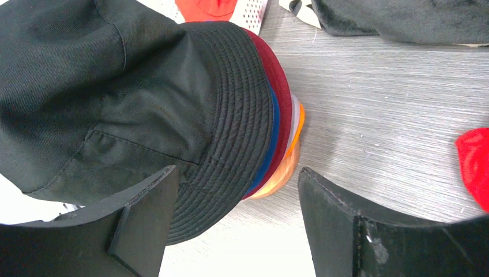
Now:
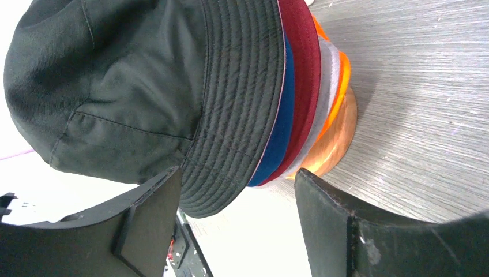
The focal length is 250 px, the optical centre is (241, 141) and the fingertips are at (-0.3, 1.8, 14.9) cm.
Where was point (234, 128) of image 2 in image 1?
[236, 155]
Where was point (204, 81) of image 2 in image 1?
[216, 114]
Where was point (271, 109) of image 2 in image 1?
[266, 140]
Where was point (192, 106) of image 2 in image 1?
[205, 134]
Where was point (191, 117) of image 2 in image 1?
[203, 144]
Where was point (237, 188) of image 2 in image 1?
[227, 209]
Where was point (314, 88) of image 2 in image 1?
[287, 127]
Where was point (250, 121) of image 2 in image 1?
[249, 149]
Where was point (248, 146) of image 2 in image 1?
[245, 170]
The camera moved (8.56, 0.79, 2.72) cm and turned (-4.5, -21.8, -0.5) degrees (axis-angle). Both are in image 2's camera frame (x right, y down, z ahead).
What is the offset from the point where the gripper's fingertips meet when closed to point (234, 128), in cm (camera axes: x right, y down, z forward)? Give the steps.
Same point in image 1: (236, 155)
Lens distortion: small
Corrected for the turn = (236, 155) rotated by (4.5, 21.8, 0.5) degrees = (335, 136)
Shift in x = 335 − 234 = 101 px
Pixels from centre = 335 − 241 = 94 px
Depth = (focal length × move right − pixels from centre × move ahead) ÷ shift = (250 × 8.56 − 94 × 2.72) ÷ 101 = (2140 − 255.68) ÷ 101 = 1884.32 ÷ 101 = 18.7 cm
Right of the camera = (x − centre x) × depth ÷ focal length = (234 − 241) × 18.7 ÷ 250 = -0.5 cm
Down from the camera = (y − centre y) × depth ÷ focal length = (128 − 141) × 18.7 ÷ 250 = -1.0 cm
Offset = (right, down, depth) − fingertips = (-0.5, -1.0, 18.7) − (-0.3, 1.8, 14.9) = (-0.2, -2.8, 3.8) cm
Between the fingers? no
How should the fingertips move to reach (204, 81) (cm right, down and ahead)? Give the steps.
Same point in image 1: (216, 114)
Lens distortion: small
Corrected for the turn = (216, 114) rotated by (4.5, 21.8, 0.5) degrees = (314, 93)
Shift in x = 314 − 204 = 110 px
Pixels from centre = 314 − 241 = 73 px
Depth = (focal length × move right − pixels from centre × move ahead) ÷ shift = (250 × 8.56 − 73 × 2.72) ÷ 110 = (2140 − 198.56) ÷ 110 = 1941.44 ÷ 110 = 17.6 cm
Right of the camera = (x − centre x) × depth ÷ focal length = (204 − 241) × 17.6 ÷ 250 = -2.6 cm
Down from the camera = (y − centre y) × depth ÷ focal length = (81 − 141) × 17.6 ÷ 250 = -4.2 cm
Offset = (right, down, depth) − fingertips = (-2.6, -4.2, 17.6) − (-0.3, 1.8, 14.9) = (-2.3, -6.0, 2.7) cm
Between the fingers? no
